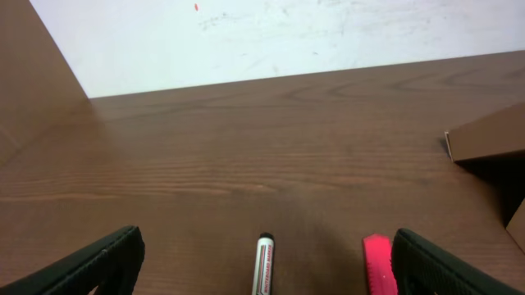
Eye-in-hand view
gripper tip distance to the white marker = 16 cm.
